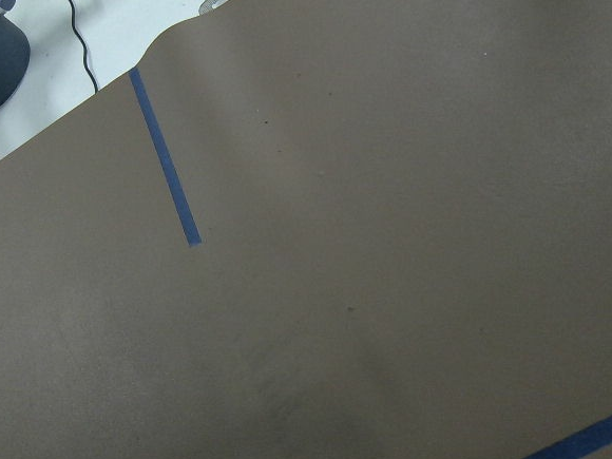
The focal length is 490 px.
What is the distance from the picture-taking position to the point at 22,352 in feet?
1.214

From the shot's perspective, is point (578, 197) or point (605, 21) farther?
point (605, 21)

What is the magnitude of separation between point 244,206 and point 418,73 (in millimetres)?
148

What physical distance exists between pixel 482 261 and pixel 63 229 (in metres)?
0.323

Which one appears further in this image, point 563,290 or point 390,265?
point 390,265

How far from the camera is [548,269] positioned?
257 millimetres

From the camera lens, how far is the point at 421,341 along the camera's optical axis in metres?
0.267

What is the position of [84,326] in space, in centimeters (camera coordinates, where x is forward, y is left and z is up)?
(35.7, 16.1, -7.1)

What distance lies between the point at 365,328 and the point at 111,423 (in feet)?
0.593

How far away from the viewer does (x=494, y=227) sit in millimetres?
275

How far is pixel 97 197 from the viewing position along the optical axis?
1.311 feet

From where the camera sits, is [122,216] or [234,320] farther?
[122,216]

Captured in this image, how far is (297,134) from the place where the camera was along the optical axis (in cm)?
34.9

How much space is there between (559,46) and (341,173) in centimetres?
15.3

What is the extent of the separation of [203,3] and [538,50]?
41.7 centimetres

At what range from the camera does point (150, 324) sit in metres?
0.337

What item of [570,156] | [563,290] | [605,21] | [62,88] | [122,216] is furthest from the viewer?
[62,88]

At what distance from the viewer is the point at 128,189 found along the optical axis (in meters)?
0.390

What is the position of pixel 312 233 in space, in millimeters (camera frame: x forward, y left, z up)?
(316, -4, -3)

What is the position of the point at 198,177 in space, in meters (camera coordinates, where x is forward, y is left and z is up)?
(0.368, 0.080, 0.039)

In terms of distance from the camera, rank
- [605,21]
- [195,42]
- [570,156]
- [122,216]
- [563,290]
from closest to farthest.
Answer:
1. [563,290]
2. [570,156]
3. [605,21]
4. [122,216]
5. [195,42]

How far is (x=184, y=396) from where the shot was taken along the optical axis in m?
0.308

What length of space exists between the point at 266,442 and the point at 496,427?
0.411 feet
